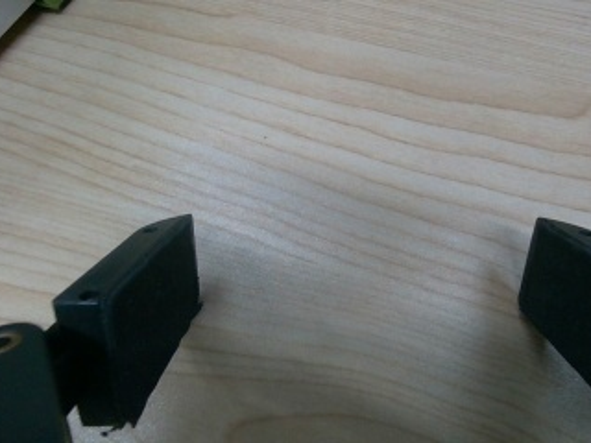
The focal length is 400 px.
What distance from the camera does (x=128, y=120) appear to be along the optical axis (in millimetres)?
132

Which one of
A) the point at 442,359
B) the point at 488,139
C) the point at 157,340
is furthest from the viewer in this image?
the point at 488,139

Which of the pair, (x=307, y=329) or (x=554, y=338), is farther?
(x=307, y=329)

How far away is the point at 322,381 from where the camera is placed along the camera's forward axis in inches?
3.63

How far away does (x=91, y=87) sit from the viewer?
14.0 centimetres

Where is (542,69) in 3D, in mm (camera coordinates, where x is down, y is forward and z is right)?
(-53, 133, 85)

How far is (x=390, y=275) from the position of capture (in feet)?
0.34

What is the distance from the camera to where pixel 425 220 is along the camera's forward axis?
0.359ft

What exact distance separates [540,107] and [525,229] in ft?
0.15

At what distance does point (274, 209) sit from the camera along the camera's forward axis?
0.374 ft

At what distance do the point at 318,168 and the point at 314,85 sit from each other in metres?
0.03

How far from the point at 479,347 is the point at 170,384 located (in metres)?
0.07

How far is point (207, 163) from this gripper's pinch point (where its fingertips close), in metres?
0.05

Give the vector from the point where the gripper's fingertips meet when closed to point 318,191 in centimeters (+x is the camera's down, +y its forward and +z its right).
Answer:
(-1.5, 0.4, -0.9)

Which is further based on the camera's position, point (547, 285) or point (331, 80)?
point (331, 80)

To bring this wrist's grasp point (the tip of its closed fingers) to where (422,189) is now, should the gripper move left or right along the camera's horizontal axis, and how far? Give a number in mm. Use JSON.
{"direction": "right", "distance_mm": 21}

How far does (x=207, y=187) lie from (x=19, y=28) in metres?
0.11

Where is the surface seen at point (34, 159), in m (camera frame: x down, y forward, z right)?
(-0.019, 0.127, -0.080)

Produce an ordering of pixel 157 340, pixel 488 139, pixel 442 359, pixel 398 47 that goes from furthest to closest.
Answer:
pixel 398 47 > pixel 488 139 > pixel 442 359 > pixel 157 340

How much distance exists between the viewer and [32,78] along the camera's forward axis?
0.471 ft

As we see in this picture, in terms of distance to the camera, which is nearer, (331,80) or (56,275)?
(56,275)

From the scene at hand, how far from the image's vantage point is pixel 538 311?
3.39 inches

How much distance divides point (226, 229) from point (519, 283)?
7.9 centimetres

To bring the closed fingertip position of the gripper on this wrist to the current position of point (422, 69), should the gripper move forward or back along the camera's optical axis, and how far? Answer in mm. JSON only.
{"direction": "forward", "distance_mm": 24}

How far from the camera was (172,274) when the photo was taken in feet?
0.25

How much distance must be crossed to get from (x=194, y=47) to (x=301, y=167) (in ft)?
0.22

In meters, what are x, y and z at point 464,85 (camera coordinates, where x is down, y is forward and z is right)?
(-0.046, 0.131, 0.057)
